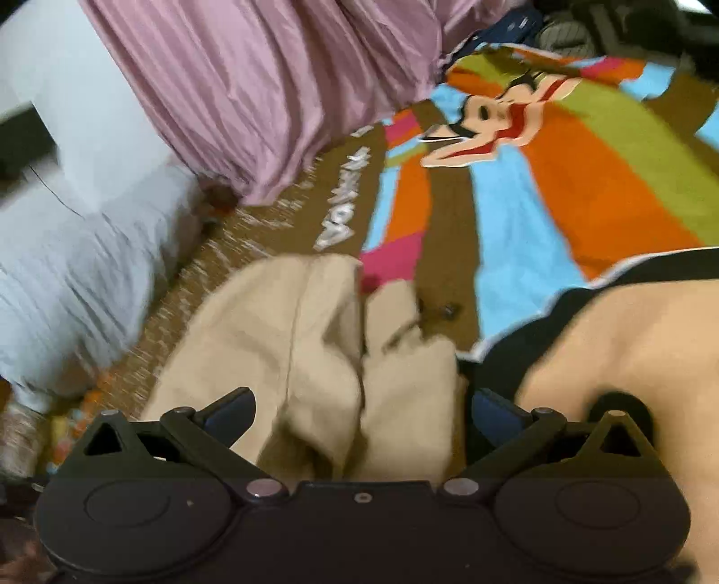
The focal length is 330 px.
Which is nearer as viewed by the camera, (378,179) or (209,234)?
(378,179)

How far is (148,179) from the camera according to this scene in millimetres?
1011

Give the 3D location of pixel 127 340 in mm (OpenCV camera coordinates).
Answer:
(-657, 86, 765)

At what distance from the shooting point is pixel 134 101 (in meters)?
1.027

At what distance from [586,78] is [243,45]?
0.988m

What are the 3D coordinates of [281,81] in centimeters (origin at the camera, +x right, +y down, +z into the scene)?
(-25.0, -69.5, 83.5)

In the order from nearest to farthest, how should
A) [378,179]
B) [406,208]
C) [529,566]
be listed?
[529,566], [406,208], [378,179]

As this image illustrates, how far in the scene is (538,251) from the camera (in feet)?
0.740

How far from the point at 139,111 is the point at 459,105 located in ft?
4.497

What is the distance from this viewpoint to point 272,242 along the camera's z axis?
24.56 inches

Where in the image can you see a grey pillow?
(67, 279)

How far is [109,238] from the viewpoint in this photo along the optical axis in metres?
0.801

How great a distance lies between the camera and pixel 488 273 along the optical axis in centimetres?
23.9

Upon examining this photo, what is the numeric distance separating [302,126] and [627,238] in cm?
98.5

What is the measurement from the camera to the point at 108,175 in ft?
4.204

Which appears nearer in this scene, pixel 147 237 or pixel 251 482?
pixel 251 482

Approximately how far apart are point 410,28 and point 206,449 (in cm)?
126.2

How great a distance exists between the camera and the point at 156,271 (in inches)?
32.58
